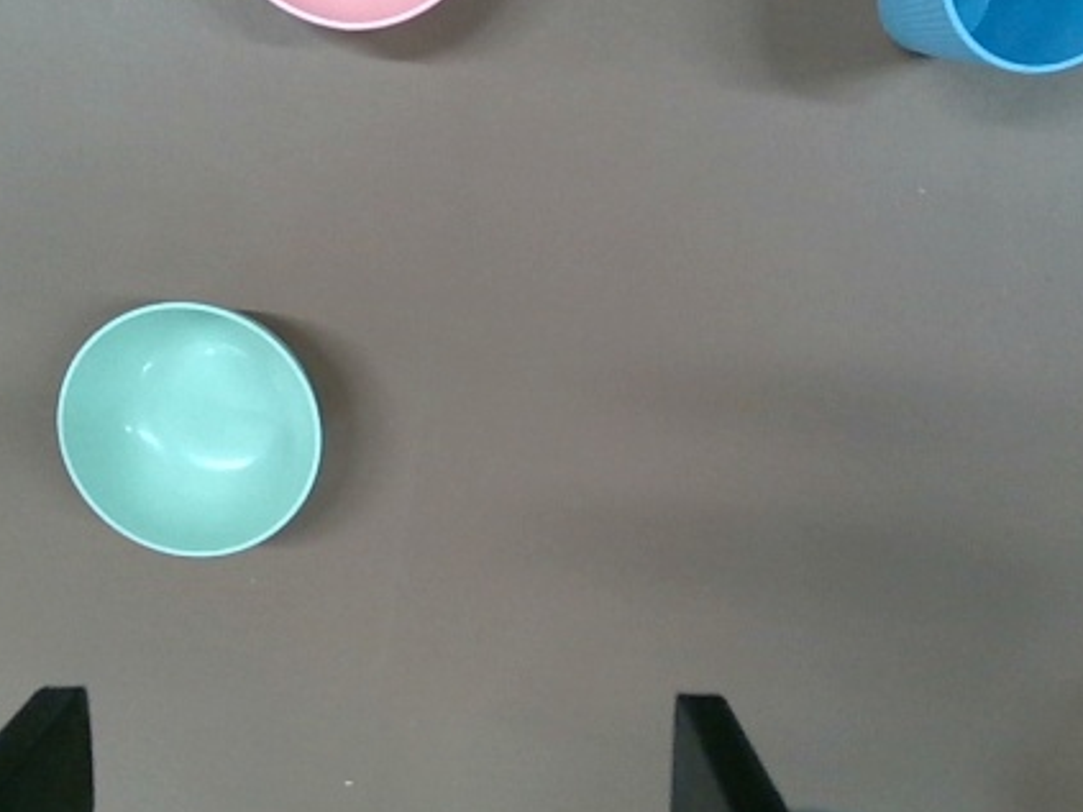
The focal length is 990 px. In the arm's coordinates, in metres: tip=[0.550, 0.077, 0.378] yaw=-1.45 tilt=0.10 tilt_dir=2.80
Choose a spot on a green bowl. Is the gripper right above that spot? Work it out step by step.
Green bowl: pixel (185, 408)
Where the gripper would land: (463, 319)
Offset right in the picture ≈ -0.155 m
Offset up in the picture ≈ -0.050 m
Picture right, in the arm's axes = (cos(yaw), sin(yaw)) = (cos(-1.45), sin(-1.45)) = (0.121, -0.993)
Picture up, in the arm's axes = (-sin(yaw), cos(yaw)) = (0.993, 0.121)
Move = offset right · picture right + offset up · picture up = -0.155 · (0.121, -0.993) + (-0.050) · (0.993, 0.121) = (-0.068, 0.148) m
New position = tip + move = (0.550, 0.077) + (-0.068, 0.148) = (0.482, 0.225) m
Distance to move = √((-0.068)² + 0.148²) = 0.163 m
Lined up (within 0.02 m)? 0.163 ≥ 0.02, so no
